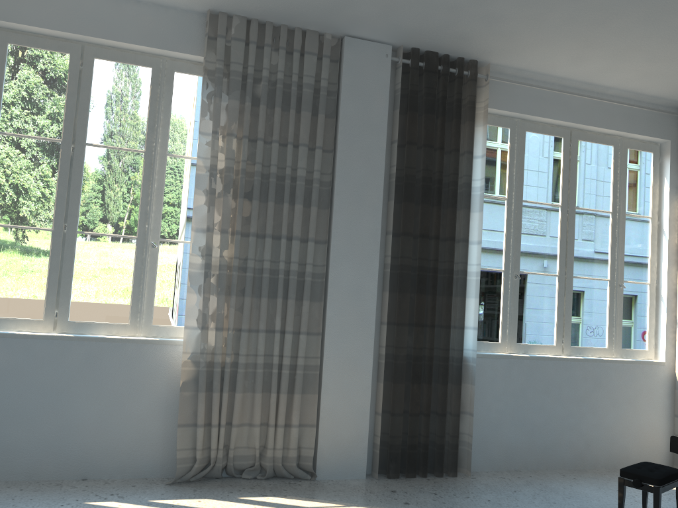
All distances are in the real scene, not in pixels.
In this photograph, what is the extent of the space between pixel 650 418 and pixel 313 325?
316 cm

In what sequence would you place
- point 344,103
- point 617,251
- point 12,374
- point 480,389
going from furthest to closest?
point 617,251
point 480,389
point 344,103
point 12,374

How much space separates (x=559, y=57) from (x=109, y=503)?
4368mm

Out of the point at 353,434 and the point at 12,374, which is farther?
the point at 353,434

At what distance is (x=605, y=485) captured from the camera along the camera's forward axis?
175 inches

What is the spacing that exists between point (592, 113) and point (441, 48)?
5.21 feet

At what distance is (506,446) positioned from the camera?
4.69 metres

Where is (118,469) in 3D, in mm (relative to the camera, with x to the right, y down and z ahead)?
(-1446, 1367, 3857)

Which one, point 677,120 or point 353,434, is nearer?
point 353,434

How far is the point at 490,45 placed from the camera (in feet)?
14.4

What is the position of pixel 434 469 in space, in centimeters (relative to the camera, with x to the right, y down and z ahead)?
(72, 157, 441)

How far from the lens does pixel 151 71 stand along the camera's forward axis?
4.15 meters

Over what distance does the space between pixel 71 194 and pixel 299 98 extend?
1719 millimetres

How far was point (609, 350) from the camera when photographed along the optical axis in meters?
5.15

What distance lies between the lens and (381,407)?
4.26 meters

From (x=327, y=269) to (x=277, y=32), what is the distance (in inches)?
70.0

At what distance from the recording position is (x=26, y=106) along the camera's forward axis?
390cm

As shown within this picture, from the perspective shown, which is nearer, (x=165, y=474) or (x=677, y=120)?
(x=165, y=474)

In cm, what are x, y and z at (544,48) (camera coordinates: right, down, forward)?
(153, -158, 437)

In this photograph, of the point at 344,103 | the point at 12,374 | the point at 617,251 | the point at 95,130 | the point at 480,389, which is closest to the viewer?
the point at 12,374

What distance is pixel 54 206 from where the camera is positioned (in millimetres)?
3916

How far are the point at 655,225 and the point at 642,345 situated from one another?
1.10 meters

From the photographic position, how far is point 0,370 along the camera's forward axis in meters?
3.69
